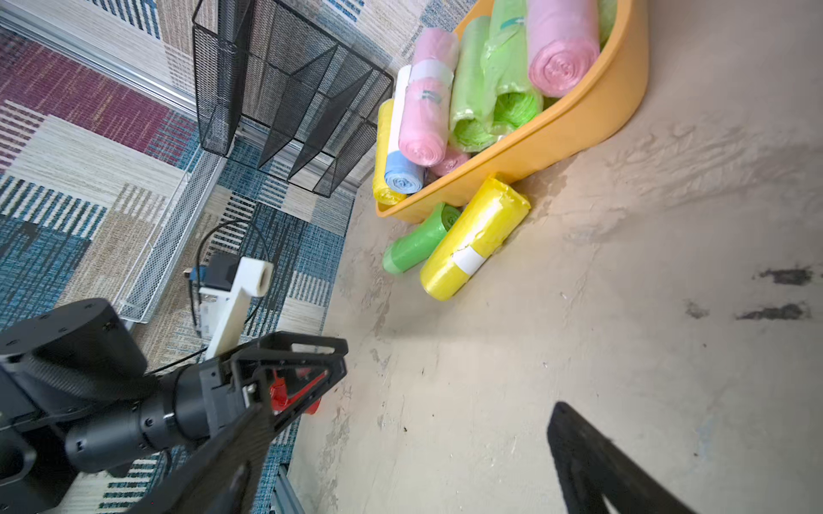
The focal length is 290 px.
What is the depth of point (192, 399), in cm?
23.3
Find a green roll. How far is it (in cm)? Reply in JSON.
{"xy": [409, 250], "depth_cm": 40.8}
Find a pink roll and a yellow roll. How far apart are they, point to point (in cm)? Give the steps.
Pink roll: pixel (424, 125), depth: about 28.5 cm
Yellow roll: pixel (498, 207), depth: about 27.3 cm
Gap across the image: about 10.4 cm
Depth gap = 28.5 - 27.3 = 1.2 cm
Distance = sqrt(gap across the image^2 + depth gap^2) = sqrt(10.4^2 + 1.2^2) = 10.5 cm
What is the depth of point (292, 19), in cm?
51.6
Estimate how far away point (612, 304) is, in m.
0.203
